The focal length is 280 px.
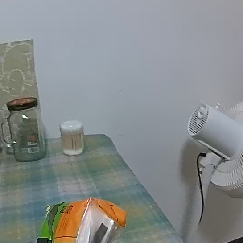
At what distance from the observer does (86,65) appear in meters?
0.722

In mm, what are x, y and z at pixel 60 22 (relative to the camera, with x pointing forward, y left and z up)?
(668, 145, 260)

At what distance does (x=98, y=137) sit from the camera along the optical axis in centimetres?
75.4

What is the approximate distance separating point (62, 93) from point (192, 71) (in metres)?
0.398

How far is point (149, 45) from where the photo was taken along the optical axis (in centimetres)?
76.2

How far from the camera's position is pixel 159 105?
825 millimetres

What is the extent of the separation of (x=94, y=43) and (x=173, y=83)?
0.263 meters

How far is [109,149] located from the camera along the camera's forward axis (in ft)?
2.226

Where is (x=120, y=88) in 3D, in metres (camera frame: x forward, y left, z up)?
(0.770, 0.001, 0.092)

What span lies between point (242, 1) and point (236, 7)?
4.2 cm

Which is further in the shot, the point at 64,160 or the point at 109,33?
the point at 109,33

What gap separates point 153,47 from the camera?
0.767m

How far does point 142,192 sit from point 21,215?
0.221m

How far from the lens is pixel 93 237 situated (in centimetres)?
8.7

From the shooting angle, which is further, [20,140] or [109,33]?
[109,33]

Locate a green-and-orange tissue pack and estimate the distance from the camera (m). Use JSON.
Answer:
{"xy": [74, 226], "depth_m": 0.089}

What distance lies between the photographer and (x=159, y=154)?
87.4 centimetres

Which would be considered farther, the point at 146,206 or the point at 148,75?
the point at 148,75
